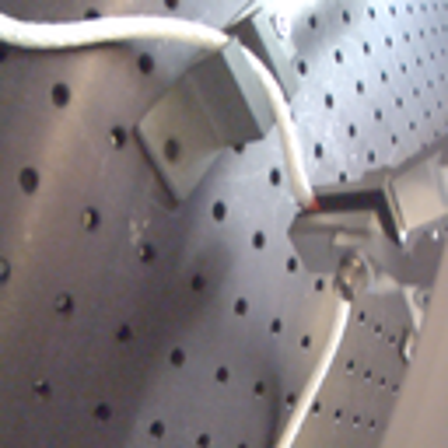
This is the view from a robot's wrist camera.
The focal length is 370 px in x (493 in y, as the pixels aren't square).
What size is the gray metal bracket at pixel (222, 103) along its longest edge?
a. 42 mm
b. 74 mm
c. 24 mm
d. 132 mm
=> a
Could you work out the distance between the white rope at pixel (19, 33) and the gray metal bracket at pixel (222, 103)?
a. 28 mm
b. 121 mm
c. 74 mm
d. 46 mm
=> c
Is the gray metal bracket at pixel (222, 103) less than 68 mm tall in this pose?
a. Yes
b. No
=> a
